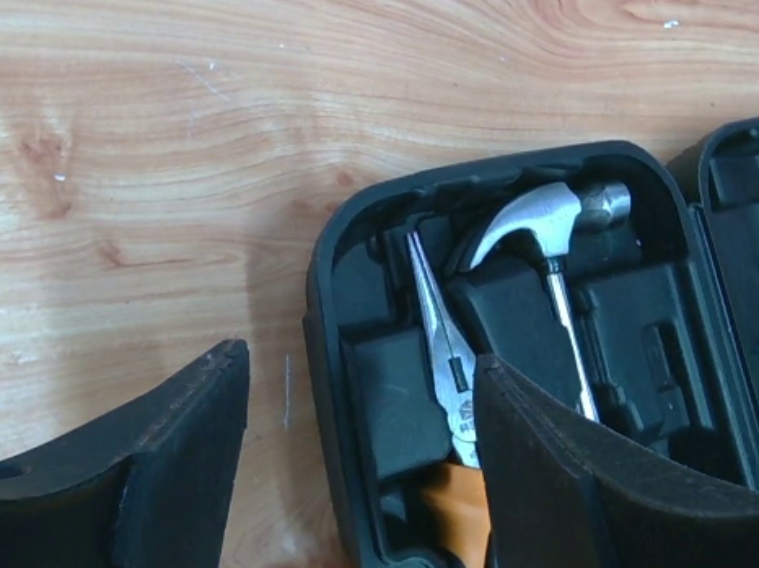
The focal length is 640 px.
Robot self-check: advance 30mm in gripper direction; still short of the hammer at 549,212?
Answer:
yes
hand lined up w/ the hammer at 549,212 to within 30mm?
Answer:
no
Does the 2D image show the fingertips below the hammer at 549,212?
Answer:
yes
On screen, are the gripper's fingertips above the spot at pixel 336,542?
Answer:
yes
